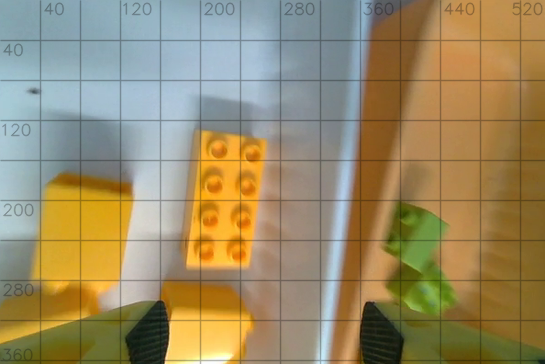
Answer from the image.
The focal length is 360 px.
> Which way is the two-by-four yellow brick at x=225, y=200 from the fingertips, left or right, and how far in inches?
left: 0.7 inches
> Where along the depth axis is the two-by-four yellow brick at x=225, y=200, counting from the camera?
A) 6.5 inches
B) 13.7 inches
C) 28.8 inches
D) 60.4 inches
A
